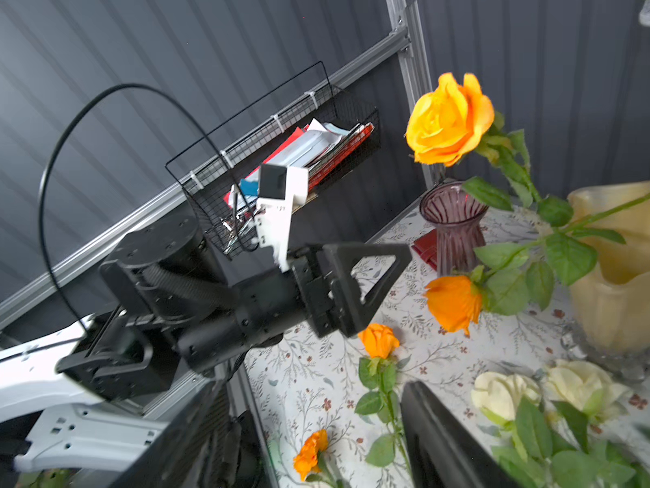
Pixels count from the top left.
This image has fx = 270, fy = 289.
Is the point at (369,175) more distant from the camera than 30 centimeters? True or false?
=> True
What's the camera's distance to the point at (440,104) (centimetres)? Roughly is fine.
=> 24 centimeters
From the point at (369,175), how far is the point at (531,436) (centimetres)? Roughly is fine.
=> 58 centimeters
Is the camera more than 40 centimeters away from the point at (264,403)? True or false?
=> True
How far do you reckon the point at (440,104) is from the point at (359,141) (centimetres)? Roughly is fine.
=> 27 centimeters
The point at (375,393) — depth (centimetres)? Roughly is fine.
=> 49 centimeters
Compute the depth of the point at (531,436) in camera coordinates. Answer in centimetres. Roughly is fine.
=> 35 centimeters
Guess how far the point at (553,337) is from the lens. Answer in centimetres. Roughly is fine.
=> 44 centimeters
